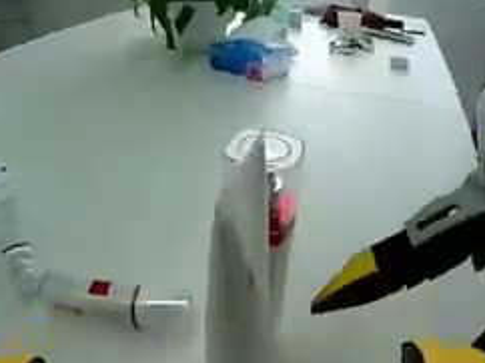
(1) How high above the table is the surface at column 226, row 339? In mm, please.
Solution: around 100 mm
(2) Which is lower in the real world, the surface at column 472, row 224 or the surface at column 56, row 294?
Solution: the surface at column 56, row 294
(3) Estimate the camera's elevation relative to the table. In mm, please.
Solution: around 267 mm
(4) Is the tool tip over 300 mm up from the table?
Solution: no
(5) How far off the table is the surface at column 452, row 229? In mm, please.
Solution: around 137 mm
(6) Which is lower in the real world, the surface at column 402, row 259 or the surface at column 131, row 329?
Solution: the surface at column 131, row 329
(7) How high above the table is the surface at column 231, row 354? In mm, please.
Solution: around 87 mm
